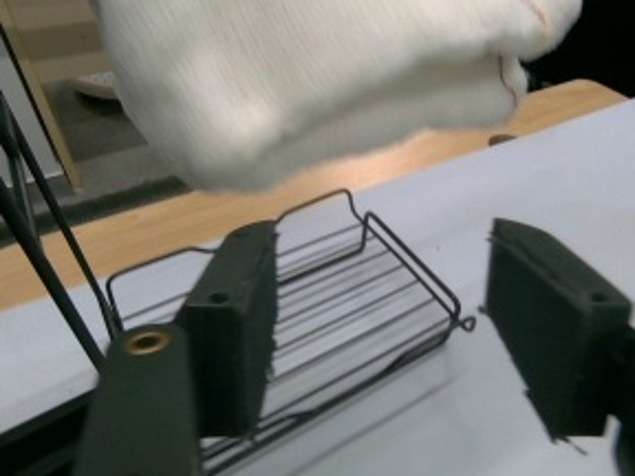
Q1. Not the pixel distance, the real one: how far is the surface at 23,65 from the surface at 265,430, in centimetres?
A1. 122.4 centimetres

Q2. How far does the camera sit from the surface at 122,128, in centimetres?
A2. 166.7 centimetres

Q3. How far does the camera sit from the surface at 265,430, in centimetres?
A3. 29.7 centimetres

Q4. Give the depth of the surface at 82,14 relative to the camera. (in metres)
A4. 1.179 metres

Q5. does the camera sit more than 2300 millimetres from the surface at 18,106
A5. no

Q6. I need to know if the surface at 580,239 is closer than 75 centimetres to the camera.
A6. yes

